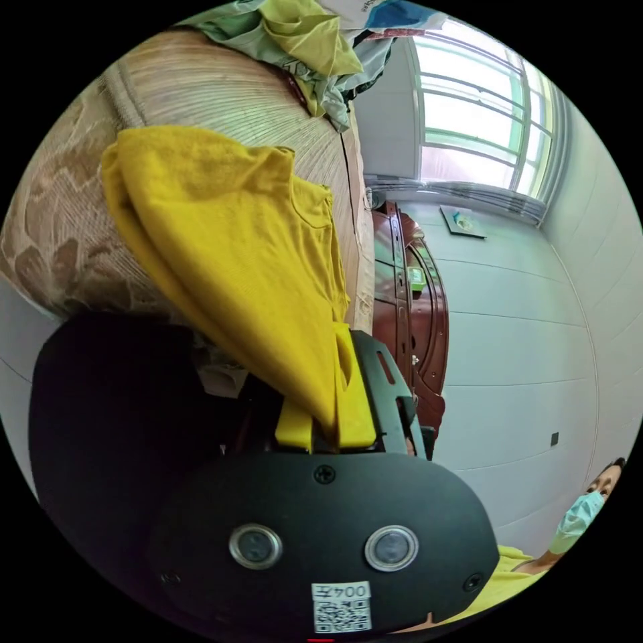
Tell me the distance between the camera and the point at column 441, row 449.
Approx. 3.3 ft.

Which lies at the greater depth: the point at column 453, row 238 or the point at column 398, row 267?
The point at column 453, row 238.

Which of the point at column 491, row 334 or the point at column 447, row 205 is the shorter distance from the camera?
The point at column 491, row 334.

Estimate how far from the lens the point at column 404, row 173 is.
Approx. 5.9 ft.

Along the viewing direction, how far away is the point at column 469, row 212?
Approx. 6.2 ft.

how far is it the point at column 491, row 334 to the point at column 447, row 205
Approx. 6.5 ft.

